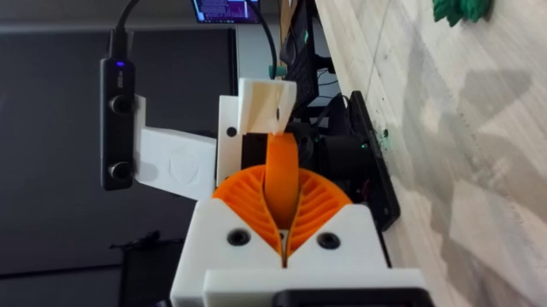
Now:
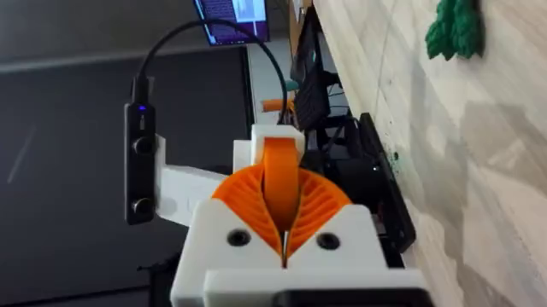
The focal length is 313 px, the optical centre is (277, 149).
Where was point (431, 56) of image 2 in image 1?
[436, 19]
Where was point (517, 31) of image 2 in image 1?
out of view
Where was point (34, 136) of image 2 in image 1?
[4, 105]
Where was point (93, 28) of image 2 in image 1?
out of view
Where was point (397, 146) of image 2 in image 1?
[388, 123]
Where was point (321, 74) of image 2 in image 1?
[312, 57]
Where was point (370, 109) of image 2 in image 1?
[362, 87]
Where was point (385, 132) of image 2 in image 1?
[376, 109]
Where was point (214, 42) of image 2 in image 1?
[202, 19]
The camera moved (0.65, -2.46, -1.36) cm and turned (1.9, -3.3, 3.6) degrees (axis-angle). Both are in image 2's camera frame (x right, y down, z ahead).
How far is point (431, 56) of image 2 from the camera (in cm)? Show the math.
Same point in image 1: (436, 19)
Lens distortion: small
Without the rotation = (436, 19) rotated by (-1.9, 3.3, -3.6) degrees = (449, 17)
Disparity in y = 17 - 56 = -39 px
Pixels from centre = 17 - 149 = -132 px
Depth = (focal length * move down - pixels from centre * move ahead) / disparity = (313 * (-2.46) - (-132) * (-1.36)) / (-39) = (-769.98 - 179.52) / (-39) = -949.5 / (-39) = 24.3 cm
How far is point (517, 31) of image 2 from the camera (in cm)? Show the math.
Same point in image 1: out of view, so can't triangulate
Depth by eye: about 19.2 cm
